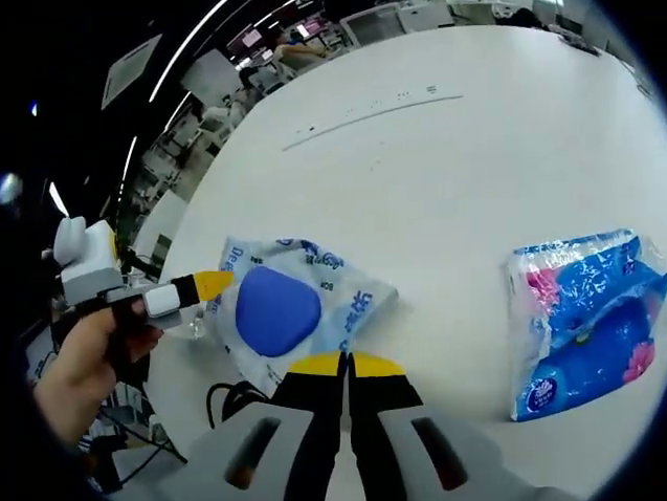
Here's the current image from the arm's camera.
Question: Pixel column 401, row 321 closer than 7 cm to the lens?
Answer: No.

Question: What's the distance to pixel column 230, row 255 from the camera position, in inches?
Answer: 9 in.

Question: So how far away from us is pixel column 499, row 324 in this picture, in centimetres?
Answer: 10 cm.

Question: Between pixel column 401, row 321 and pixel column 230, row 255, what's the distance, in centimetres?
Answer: 19 cm.

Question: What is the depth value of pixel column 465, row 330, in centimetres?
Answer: 11 cm.

